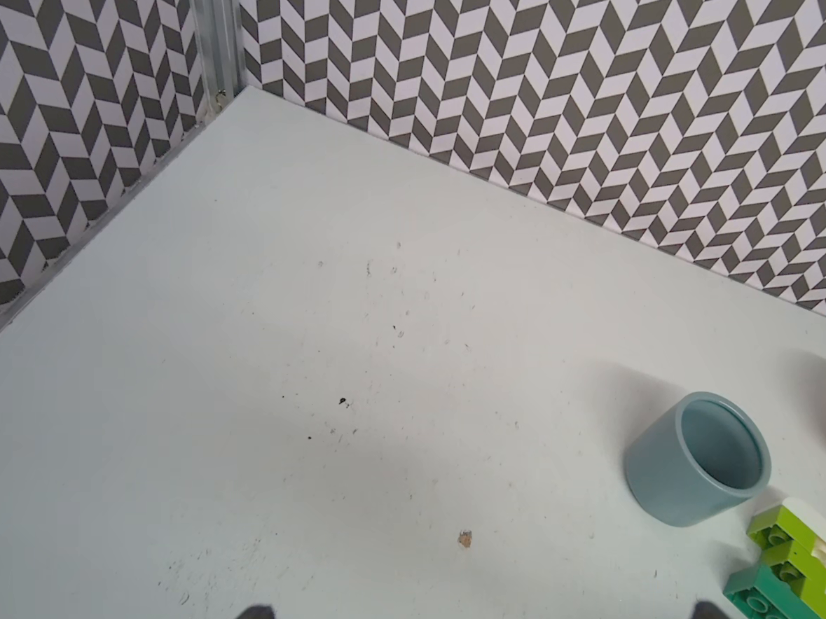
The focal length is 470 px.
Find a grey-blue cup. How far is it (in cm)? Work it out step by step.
Position in the image: (675, 476)
Edges: (645, 509), (751, 420)
Size in pixels = √((751 − 645)² + (509 − 420)²) = 138 px
Real size ≈ 10.0 cm
Depth = focal length × real size / size in pixels = 470 × 10.0 / 138 = 34.1 cm
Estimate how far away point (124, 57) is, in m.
0.40
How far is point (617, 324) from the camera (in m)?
0.49
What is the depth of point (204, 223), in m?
0.41
